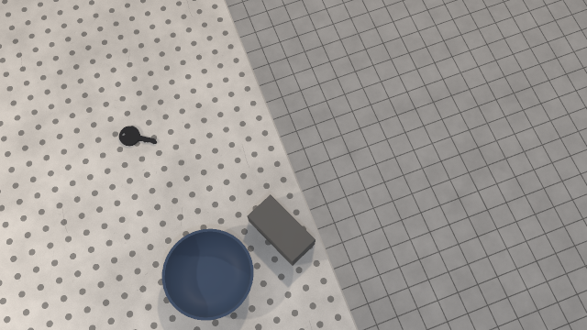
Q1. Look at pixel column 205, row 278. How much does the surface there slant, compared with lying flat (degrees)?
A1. About 0 deg.

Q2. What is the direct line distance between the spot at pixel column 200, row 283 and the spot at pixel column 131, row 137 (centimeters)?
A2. About 19.4 cm.

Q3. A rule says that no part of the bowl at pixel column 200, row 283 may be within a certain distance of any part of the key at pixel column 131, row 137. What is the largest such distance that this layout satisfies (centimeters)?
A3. About 12.7 cm.

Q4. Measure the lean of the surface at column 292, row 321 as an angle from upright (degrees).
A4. About 90 deg.

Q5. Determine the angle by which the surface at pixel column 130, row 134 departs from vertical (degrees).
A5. About 90 deg.

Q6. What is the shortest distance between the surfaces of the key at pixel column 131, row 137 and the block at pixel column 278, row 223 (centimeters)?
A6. About 14.5 cm.

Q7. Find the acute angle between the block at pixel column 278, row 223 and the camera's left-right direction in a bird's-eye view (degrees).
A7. About 46 deg.

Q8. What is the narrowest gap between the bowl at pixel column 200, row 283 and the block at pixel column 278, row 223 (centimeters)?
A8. About 2.5 cm.

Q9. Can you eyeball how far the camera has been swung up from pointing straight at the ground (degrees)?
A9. About 19 deg.

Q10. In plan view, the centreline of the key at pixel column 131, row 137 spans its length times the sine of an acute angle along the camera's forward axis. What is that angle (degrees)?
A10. About 5 deg.

